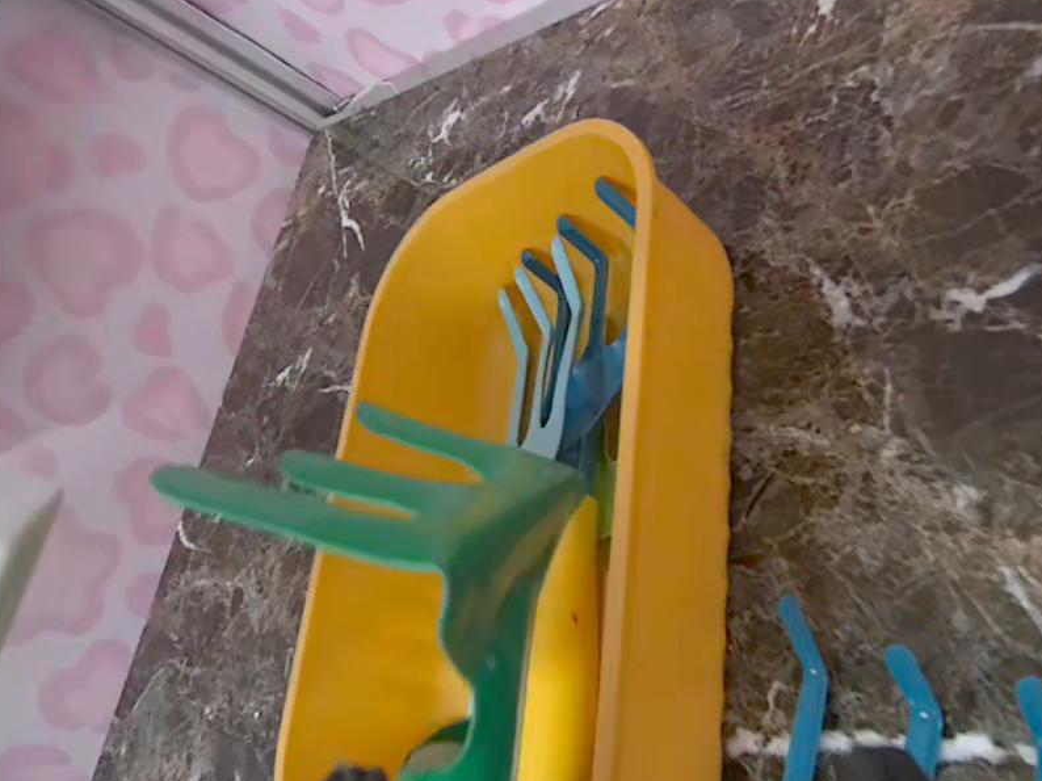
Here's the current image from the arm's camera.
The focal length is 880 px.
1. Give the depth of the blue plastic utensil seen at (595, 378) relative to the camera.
Looks like 33.6 cm.
